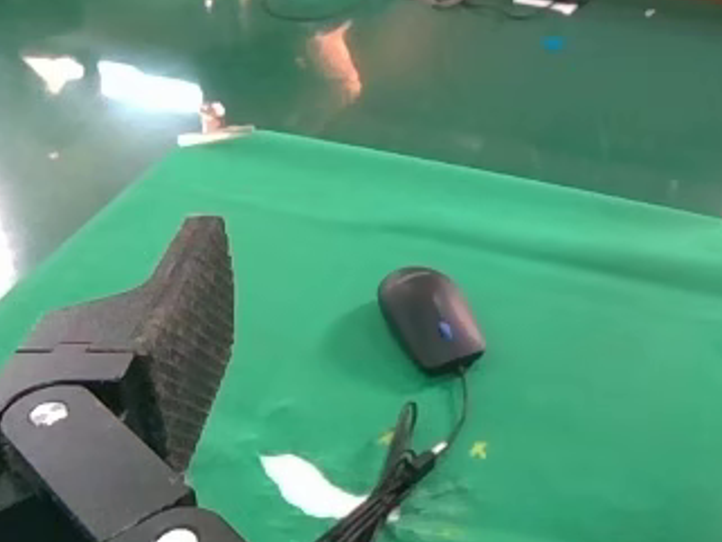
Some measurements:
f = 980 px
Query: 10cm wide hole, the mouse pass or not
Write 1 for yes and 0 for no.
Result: 1
